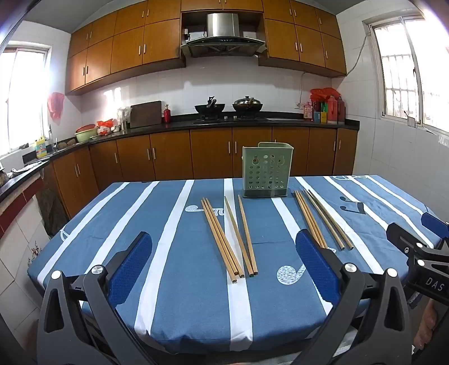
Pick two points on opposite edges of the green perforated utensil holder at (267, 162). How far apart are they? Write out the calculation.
Physical size ≈ 13.0 cm
Opposite edges: (242, 170), (290, 170)
Size in the image = 290 − 242 = 48 px
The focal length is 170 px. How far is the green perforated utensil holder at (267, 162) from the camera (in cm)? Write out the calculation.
Depth = focal length × physical size ÷ size in the image = 170 × 13.0 ÷ 48 = 46.0 cm
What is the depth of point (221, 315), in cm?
17.7
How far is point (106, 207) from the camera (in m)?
0.43
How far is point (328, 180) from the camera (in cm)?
57.8
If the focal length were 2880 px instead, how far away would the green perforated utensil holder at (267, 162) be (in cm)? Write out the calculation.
Depth = focal length × physical size ÷ size in the image = 2880 × 13.0 ÷ 48 = 780.0 cm
